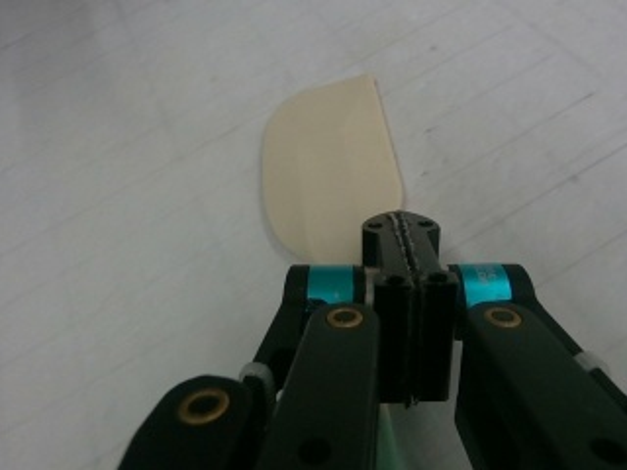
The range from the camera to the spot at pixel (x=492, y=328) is 61 mm.
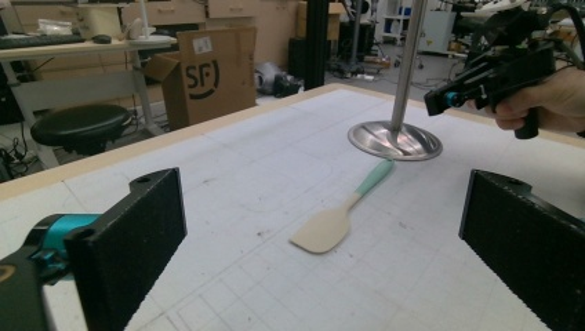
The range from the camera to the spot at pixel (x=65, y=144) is 994 mm.
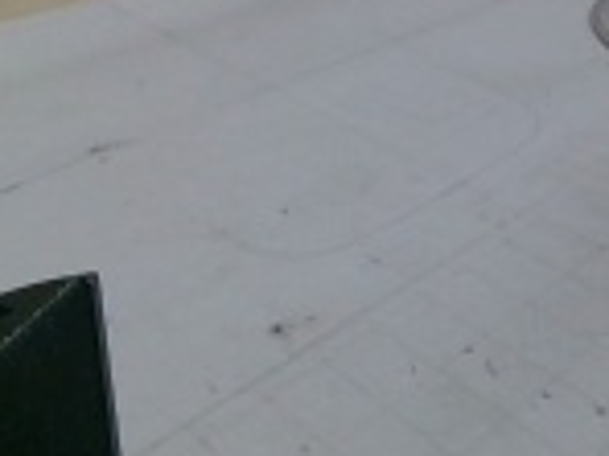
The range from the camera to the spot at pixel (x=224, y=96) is 371 mm.
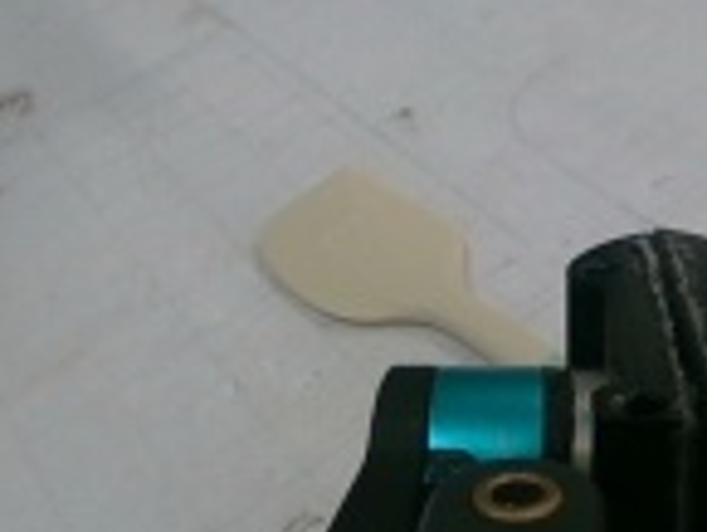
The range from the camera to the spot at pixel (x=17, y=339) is 304 mm.
